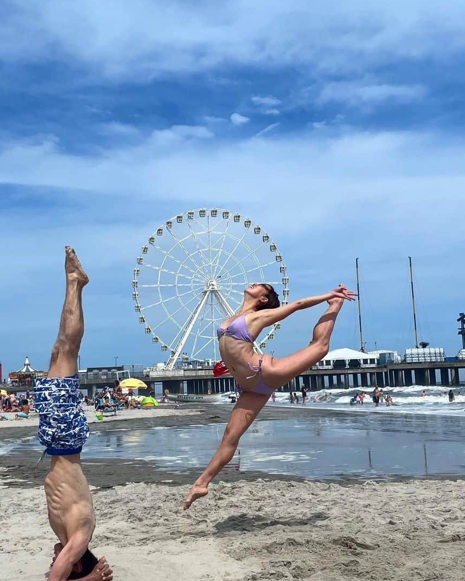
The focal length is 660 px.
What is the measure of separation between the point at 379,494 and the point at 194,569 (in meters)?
3.51

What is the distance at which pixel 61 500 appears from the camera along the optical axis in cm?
432

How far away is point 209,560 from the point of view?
4.92 meters

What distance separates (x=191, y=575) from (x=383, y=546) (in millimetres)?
1541

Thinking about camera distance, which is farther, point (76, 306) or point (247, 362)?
point (247, 362)

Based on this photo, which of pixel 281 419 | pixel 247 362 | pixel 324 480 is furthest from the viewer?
pixel 281 419

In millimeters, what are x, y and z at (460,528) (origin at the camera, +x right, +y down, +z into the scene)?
(1923, 2010, 5509)

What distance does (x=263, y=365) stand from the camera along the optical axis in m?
5.68

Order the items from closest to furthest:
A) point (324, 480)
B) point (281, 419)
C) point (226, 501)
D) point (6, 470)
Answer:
point (226, 501) < point (324, 480) < point (6, 470) < point (281, 419)

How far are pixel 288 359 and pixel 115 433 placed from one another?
1603 cm

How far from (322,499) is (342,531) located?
1.73 m

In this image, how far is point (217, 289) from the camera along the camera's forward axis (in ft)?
180

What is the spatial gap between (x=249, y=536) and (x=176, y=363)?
6750cm

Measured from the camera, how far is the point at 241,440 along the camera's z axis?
54.9 feet

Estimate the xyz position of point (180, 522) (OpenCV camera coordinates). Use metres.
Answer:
(-0.50, 2.25, 6.33)

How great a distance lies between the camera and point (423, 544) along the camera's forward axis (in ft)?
16.5

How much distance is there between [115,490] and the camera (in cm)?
860

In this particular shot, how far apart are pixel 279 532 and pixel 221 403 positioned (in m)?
48.2

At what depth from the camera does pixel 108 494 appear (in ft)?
26.8

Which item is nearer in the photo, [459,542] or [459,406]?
[459,542]

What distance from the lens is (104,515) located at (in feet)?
22.3

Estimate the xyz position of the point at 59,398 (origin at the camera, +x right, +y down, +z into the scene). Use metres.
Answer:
(-1.15, 0.72, 4.37)

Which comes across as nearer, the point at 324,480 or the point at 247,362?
the point at 247,362
